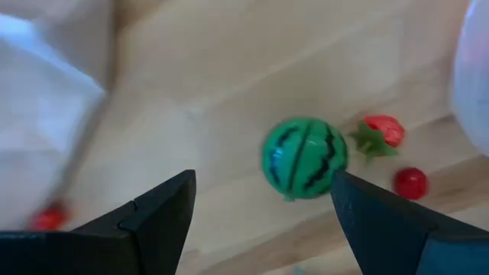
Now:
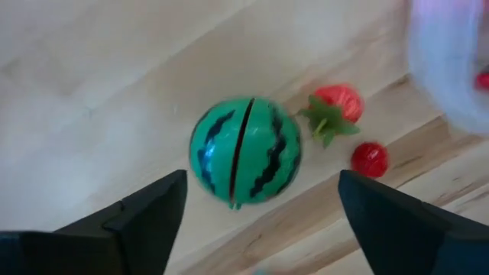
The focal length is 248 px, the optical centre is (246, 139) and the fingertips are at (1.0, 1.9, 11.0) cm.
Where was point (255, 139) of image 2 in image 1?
[312, 147]
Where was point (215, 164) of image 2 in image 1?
[280, 161]
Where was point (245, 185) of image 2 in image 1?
[301, 180]
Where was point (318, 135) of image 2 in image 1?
[364, 154]
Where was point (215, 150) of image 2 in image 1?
[282, 152]
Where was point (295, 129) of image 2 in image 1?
[343, 145]
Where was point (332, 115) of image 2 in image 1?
[375, 139]
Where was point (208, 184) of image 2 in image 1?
[273, 176]
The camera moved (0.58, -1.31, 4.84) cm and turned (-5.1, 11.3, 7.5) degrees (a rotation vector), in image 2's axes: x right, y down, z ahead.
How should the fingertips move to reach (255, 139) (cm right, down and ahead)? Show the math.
In image 1: (312, 147)
Lens distortion: small
With the camera's turn undone = (312, 147) rotated by (5.1, -11.3, -7.5) degrees = (261, 120)
Disparity in y = 120 − 139 = -19 px
Pixels from centre = 120 − 139 = -19 px
Depth = (focal length × move down − pixels from centre × move ahead) ÷ disparity = (248 × (-1.31) − (-19) × 4.84) ÷ (-19) = (-324.88 − (-91.96)) ÷ (-19) = -232.92 ÷ (-19) = 12.3 cm
Right of the camera = (x − centre x) × depth ÷ focal length = (255 − 246) × 12.3 ÷ 248 = 0.4 cm
Down from the camera = (y − centre y) × depth ÷ focal length = (139 − 139) × 12.3 ÷ 248 = 0.0 cm
Offset = (right, down, depth) − fingertips = (0.4, 0.0, 12.3) − (1.0, 1.9, 11.0) = (-0.6, -1.9, 1.3) cm
Between the fingers? no
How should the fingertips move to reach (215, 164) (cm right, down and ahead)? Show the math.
In image 1: (280, 161)
Lens distortion: small
With the camera's turn undone = (280, 161) rotated by (5.1, -11.3, -7.5) degrees = (232, 137)
Disparity in y = 137 − 164 = -27 px
Pixels from centre = 137 − 139 = -2 px
Depth = (focal length × move down − pixels from centre × move ahead) ÷ disparity = (248 × (-1.31) − (-2) × 4.84) ÷ (-27) = (-324.88 − (-9.68)) ÷ (-27) = -315.2 ÷ (-27) = 11.7 cm
Right of the camera = (x − centre x) × depth ÷ focal length = (215 − 246) × 11.7 ÷ 248 = -1.5 cm
Down from the camera = (y − centre y) × depth ÷ focal length = (164 − 139) × 11.7 ÷ 248 = 1.2 cm
Offset = (right, down, depth) − fingertips = (-1.5, 1.2, 11.7) − (1.0, 1.9, 11.0) = (-2.5, -0.7, 0.7) cm
Between the fingers? maybe
